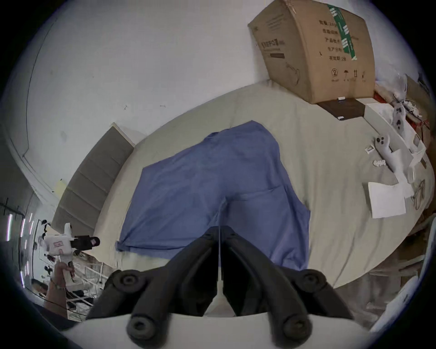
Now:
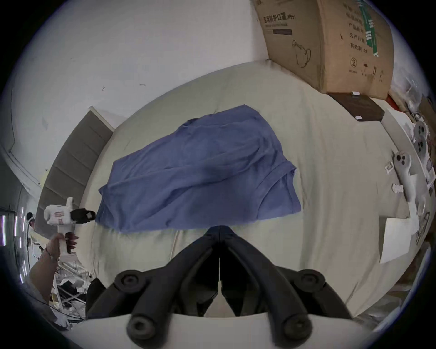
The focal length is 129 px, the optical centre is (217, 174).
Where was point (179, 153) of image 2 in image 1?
[206, 156]
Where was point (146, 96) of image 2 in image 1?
[165, 115]
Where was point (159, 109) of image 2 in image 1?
[181, 126]
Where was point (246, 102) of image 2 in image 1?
[253, 118]
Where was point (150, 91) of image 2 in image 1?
[169, 111]
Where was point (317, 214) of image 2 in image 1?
[307, 184]
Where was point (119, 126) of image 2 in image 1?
[140, 142]
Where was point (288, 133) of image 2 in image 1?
[284, 136]
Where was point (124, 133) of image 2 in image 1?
[148, 147]
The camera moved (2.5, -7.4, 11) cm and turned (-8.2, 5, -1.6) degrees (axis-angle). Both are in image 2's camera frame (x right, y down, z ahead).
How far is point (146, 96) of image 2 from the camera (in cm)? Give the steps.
Same point in image 1: (165, 115)
Lens distortion: too large to triangulate
Depth by eye: about 81.3 cm
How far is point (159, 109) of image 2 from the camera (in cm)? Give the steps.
Same point in image 1: (181, 126)
Lens distortion: too large to triangulate
Depth by eye: about 61.8 cm
